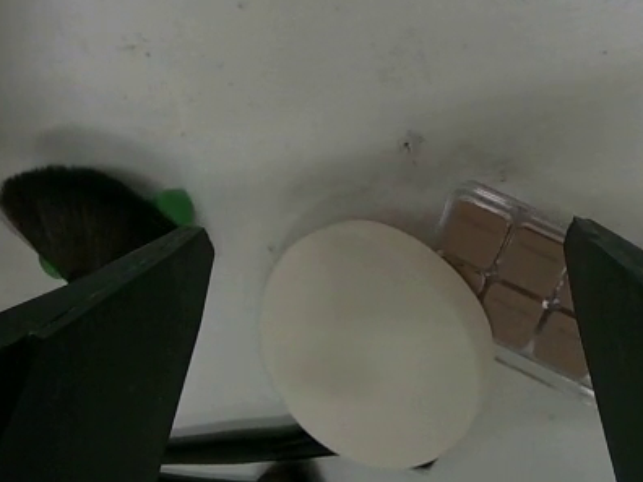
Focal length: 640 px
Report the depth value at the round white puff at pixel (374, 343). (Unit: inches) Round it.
From where the picture was taken, the round white puff at pixel (374, 343) is about 9 inches away.
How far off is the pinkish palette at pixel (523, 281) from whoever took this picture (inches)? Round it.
Seen from the camera, the pinkish palette at pixel (523, 281) lies at a depth of 8 inches.
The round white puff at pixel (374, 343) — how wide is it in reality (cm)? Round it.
The width across the round white puff at pixel (374, 343) works out to 9 centimeters.
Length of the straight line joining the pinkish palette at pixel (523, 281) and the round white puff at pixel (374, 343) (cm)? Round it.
The distance of the pinkish palette at pixel (523, 281) from the round white puff at pixel (374, 343) is about 5 centimeters.
